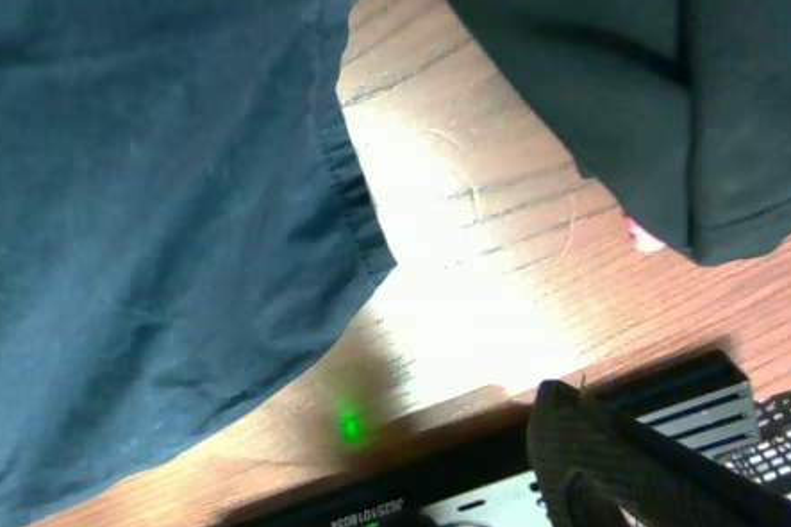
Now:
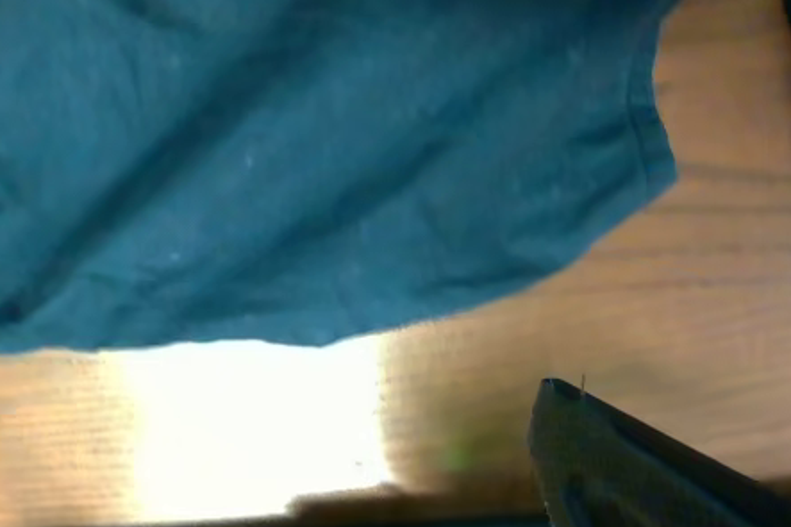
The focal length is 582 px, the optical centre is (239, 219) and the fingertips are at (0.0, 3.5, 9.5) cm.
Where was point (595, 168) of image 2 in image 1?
[321, 261]
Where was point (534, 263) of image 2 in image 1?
[307, 348]
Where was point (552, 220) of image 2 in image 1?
[301, 315]
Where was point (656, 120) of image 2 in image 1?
[364, 198]
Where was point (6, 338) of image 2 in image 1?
out of view
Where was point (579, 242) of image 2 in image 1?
[334, 328]
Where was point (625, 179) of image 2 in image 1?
[349, 272]
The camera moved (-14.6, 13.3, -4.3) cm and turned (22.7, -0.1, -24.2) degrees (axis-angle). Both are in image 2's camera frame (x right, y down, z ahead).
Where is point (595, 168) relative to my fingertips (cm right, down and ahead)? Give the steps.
Match in image 1: (321, 261)
Lens distortion: small
With the camera's turn undone = (321, 261) rotated by (-22.7, 0.1, 24.2) degrees = (252, 542)
Shift in y = 542 - 168 = 374 px
Pixels from centre = 542 - 219 = 323 px
Depth = (focal length * move down - pixels from centre * move ahead) / shift = (582 * 13.3 - 323 * (-4.3)) / 374 = (7740.6 - (-1388.9)) / 374 = 9129.5 / 374 = 24.4 cm
Right of the camera: about 15.1 cm
Down from the camera: about -2.1 cm
From the fingertips = (right, down, depth) - fingertips = (15.1, -2.1, 24.4) - (0.0, 3.5, 9.5) = (15.1, -5.6, 14.9) cm
Between the fingers? no
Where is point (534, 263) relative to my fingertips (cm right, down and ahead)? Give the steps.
Match in image 1: (307, 348)
Lens distortion: small
With the camera's turn undone = (307, 348) rotated by (-22.7, 0.1, 24.2) degrees = (196, 644)
Shift in y = 644 - 263 = 381 px
Pixels from centre = 644 - 219 = 425 px
Depth = (focal length * move down - pixels from centre * move ahead) / shift = (582 * 13.3 - 425 * (-4.3)) / 381 = (7740.6 - (-1827.5)) / 381 = 9568.1 / 381 = 25.1 cm
Right of the camera: about 12.9 cm
Down from the camera: about 1.9 cm
From the fingertips = (right, down, depth) - fingertips = (12.9, 1.9, 25.1) - (0.0, 3.5, 9.5) = (12.9, -1.6, 15.6) cm
Between the fingers? no
